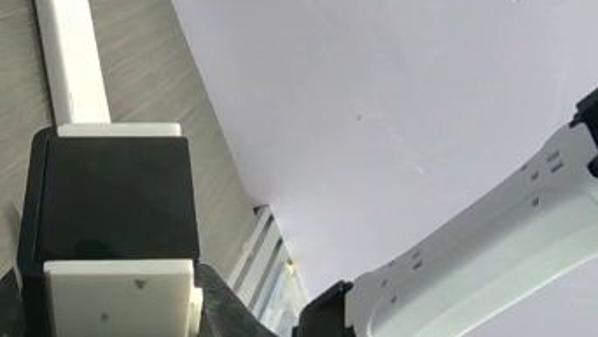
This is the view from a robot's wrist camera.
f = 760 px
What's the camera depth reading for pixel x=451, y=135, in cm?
82.0
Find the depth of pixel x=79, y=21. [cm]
52.9
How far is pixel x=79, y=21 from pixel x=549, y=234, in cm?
33.4
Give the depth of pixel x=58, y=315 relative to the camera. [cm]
10.2
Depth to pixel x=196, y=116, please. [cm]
75.7
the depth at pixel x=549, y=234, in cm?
46.7
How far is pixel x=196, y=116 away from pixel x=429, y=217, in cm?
27.7
